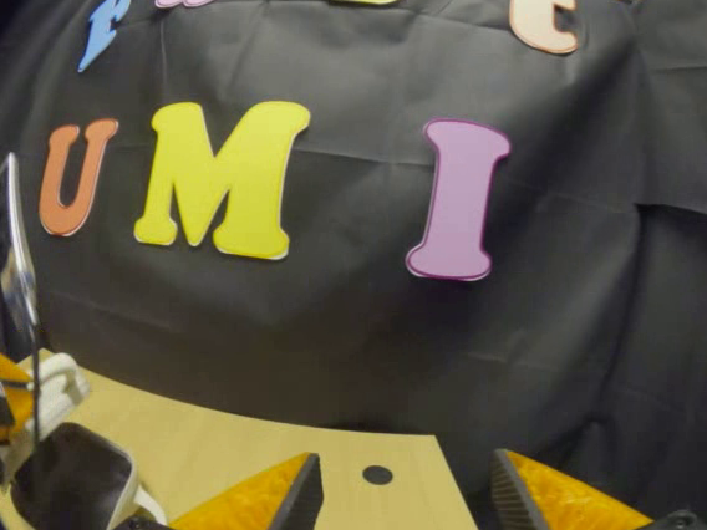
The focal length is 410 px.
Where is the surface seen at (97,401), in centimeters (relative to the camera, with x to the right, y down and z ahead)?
(-54.5, 28.9, 68.0)

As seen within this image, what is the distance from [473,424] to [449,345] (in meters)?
0.21

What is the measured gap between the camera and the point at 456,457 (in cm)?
76.5

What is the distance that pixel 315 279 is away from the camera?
71.1 centimetres

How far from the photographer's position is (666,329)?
2.155 feet

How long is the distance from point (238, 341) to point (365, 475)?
0.36 metres

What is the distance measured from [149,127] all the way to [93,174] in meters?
0.16

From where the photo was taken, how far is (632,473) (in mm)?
624

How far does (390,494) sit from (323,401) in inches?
9.83

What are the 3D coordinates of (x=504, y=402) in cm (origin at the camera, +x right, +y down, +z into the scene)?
(30.9, 31.5, 75.3)

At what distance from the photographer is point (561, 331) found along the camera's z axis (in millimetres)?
744

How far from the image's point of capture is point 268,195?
2.317 feet

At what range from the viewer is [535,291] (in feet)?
2.44

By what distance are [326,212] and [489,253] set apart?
307mm

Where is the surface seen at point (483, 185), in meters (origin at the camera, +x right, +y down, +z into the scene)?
(0.231, -0.169, 0.707)

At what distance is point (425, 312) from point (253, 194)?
39.2cm

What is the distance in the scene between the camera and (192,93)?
27.80 inches

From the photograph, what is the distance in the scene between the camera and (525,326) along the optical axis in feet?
2.45
